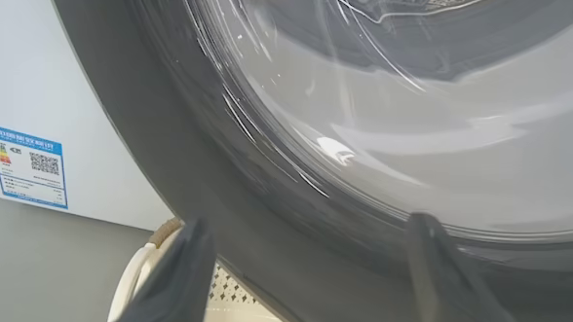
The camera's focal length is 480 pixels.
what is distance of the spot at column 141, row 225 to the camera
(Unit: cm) 53.4 cm.
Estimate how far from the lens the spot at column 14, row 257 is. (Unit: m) 0.504 m.
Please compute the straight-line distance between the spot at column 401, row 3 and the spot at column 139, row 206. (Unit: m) 0.331 m.
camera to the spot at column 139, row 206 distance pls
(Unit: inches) 20.1 in.
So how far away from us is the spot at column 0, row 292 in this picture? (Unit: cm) 47.9 cm.
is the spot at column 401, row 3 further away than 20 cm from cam Yes.
